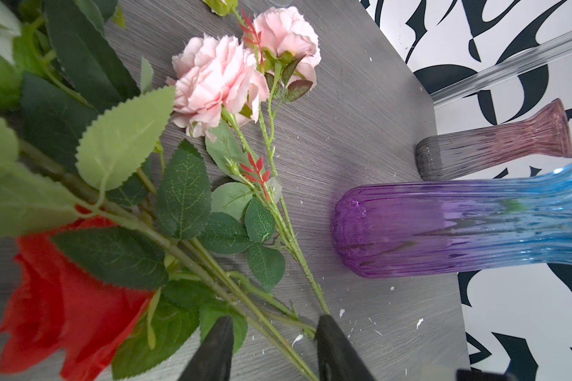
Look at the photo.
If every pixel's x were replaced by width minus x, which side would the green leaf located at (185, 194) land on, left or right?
Right.

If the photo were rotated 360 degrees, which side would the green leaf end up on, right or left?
Left.

